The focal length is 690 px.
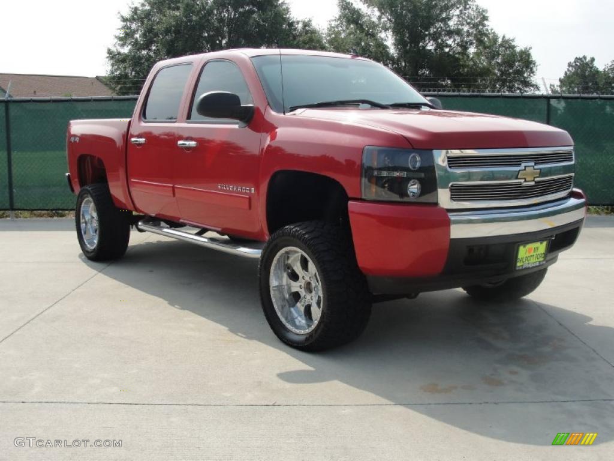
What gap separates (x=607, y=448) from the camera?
10.4 ft

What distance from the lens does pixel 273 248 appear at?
4551 millimetres

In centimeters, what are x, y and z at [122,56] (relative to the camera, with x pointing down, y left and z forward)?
(-1239, 1311, 4916)

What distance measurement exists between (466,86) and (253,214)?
4614 centimetres

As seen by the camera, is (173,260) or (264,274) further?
(173,260)

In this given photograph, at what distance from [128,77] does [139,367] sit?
154 feet

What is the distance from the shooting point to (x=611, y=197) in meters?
10.4

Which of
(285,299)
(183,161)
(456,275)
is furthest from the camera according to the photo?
(183,161)

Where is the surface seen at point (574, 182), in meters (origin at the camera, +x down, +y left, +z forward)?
(-0.72, -3.99, 10.31)

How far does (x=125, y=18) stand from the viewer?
49.9 m

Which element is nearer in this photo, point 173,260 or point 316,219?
point 316,219

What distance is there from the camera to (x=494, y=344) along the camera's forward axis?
4617mm

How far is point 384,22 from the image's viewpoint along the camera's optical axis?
58.7 metres

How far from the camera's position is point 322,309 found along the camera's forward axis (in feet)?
13.8

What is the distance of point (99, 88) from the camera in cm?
7181

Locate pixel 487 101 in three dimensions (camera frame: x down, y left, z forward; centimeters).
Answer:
(-190, -265, 1018)

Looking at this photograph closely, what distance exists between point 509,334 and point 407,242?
151 centimetres

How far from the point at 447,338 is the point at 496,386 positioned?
34.5 inches

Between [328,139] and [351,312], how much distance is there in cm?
106

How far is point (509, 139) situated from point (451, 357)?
1.40m

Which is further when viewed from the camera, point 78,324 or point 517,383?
point 78,324

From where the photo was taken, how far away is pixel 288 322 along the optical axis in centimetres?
459

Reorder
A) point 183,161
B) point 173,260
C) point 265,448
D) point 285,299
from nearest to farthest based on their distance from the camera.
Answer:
1. point 265,448
2. point 285,299
3. point 183,161
4. point 173,260
